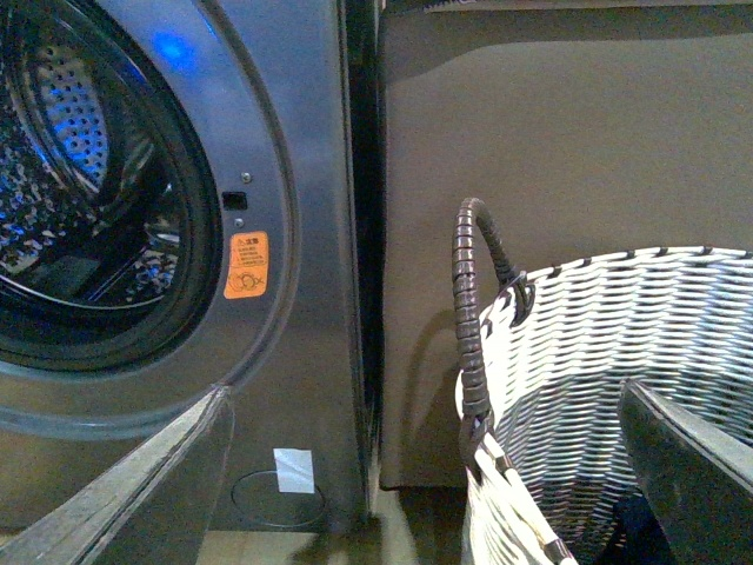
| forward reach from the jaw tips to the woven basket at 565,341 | 232 mm |
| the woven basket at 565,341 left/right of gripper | Right |
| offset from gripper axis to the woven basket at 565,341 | Right: 144 mm, down: 158 mm |
